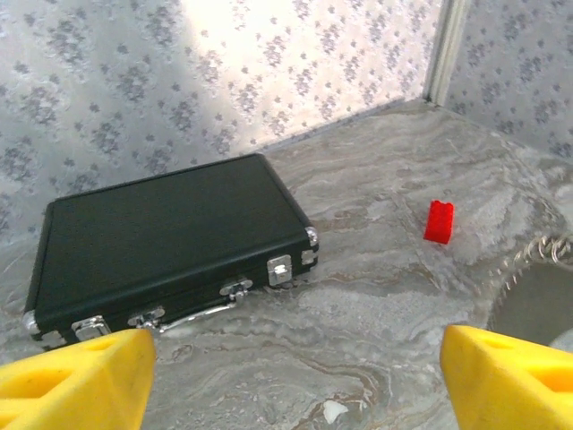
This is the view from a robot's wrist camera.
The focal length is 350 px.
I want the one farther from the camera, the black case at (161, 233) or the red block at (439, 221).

the red block

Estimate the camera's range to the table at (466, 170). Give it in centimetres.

58.5cm

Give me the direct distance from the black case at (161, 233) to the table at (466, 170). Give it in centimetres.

48.7cm

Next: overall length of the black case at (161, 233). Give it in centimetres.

29.2cm

